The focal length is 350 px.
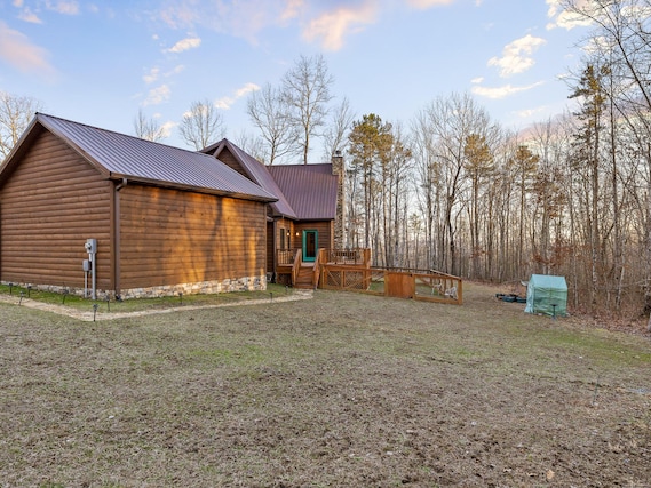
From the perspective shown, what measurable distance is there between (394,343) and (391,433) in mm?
3739

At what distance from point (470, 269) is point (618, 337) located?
20674 millimetres

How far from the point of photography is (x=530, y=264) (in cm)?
2437

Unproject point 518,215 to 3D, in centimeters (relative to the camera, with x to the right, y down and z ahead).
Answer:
(1569, -232, 2800)

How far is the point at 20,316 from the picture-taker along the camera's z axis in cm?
731

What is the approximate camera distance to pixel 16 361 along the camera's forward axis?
4.69 meters

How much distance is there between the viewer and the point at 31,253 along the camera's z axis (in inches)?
439

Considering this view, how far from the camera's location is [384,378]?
4.72 meters

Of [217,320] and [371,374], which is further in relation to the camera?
[217,320]

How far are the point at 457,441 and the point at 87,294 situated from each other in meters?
10.1

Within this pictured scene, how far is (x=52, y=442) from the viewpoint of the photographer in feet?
9.33

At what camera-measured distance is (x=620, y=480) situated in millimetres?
2587

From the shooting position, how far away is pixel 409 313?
10532 mm

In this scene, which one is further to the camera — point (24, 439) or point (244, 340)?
point (244, 340)

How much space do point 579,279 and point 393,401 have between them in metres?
15.7

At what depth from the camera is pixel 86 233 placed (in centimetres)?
978

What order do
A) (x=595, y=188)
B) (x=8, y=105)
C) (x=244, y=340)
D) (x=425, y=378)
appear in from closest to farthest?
(x=425, y=378) < (x=244, y=340) < (x=595, y=188) < (x=8, y=105)

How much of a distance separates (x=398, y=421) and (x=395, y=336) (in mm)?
4111

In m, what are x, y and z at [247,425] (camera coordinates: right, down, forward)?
(-0.73, 1.71, 3.28)

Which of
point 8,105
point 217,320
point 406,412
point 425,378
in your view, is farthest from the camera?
point 8,105

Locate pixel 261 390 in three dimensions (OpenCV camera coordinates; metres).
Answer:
(-0.76, 1.75, 4.15)

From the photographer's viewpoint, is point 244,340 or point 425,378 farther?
point 244,340

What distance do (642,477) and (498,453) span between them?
101cm
